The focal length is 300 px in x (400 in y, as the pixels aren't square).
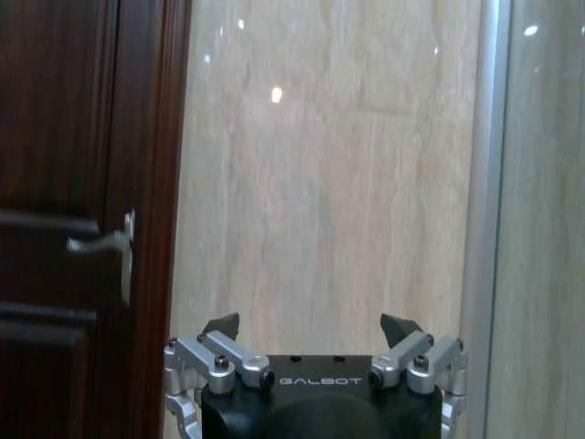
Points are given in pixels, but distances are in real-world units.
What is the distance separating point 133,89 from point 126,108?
3.2 centimetres

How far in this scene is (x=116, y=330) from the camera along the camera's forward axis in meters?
0.584

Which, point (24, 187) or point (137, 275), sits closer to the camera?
point (137, 275)

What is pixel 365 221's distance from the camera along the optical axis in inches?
20.17

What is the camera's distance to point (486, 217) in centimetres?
47.7

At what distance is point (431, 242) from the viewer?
510 millimetres

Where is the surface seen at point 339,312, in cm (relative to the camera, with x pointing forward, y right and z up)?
(50.8, 7.8, -11.5)

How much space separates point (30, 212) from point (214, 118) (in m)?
0.410

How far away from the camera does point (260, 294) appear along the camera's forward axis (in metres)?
0.510

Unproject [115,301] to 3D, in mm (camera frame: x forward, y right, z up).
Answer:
(585, -353, -117)

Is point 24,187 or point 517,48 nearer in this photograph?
point 517,48

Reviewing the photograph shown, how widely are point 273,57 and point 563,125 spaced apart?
49.2 cm

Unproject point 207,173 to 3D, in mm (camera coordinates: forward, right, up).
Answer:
(515, -149, 64)

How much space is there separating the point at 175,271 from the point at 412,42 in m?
0.512

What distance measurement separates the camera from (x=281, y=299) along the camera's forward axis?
1.671 feet

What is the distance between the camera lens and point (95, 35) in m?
0.598

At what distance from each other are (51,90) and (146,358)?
456mm

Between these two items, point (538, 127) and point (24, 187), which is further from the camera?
point (24, 187)

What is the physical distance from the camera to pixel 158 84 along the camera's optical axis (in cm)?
48.9

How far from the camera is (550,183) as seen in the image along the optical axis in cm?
49.5

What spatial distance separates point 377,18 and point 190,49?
33.1cm
